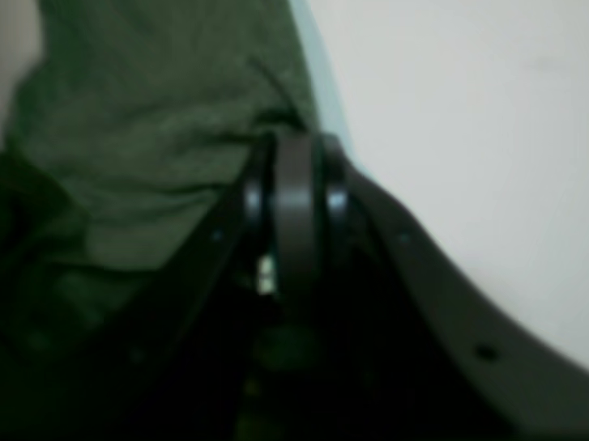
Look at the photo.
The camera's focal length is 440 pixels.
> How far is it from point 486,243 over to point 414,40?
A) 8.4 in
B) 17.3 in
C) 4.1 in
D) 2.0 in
D)
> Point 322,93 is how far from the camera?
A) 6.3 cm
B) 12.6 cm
B)
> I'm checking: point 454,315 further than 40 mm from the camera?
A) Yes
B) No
A)
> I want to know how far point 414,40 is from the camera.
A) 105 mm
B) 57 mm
A)
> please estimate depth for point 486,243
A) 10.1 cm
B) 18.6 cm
A)
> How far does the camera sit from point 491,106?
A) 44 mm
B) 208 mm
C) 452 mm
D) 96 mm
D)
